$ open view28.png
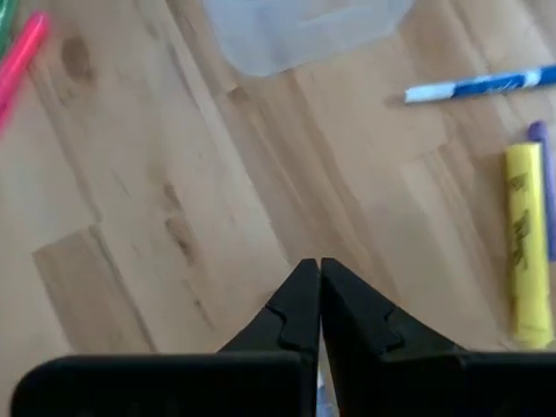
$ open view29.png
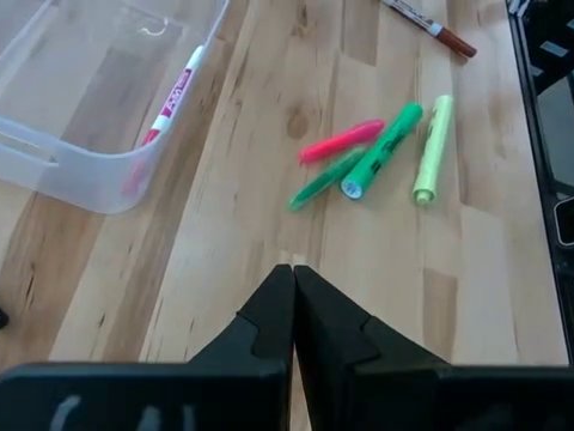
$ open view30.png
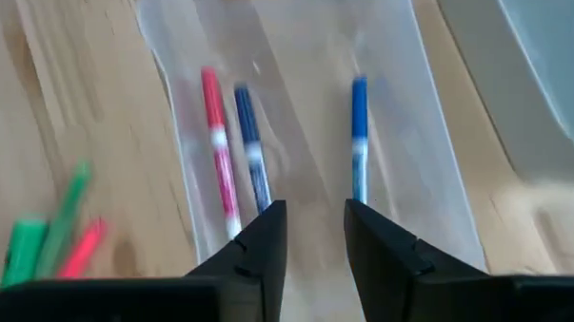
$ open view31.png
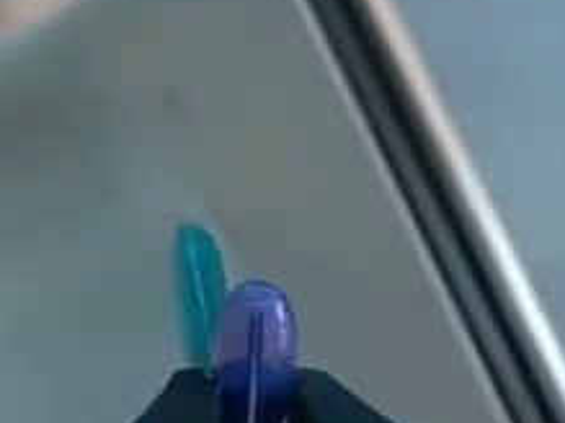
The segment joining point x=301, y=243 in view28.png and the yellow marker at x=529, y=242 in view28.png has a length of 135 millimeters.
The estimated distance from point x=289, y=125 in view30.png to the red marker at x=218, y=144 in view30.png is 54 millimeters.
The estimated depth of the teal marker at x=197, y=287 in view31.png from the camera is 244 millimeters.
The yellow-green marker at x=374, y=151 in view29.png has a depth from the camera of 309 millimeters.
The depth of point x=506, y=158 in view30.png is 227 millimeters.
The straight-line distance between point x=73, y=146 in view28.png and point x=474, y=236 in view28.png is 251 millimeters.
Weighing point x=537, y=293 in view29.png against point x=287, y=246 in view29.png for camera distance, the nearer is point x=287, y=246 in view29.png.
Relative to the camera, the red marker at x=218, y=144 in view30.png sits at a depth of 214 millimeters.
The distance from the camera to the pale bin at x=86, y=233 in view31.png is 238 millimeters.
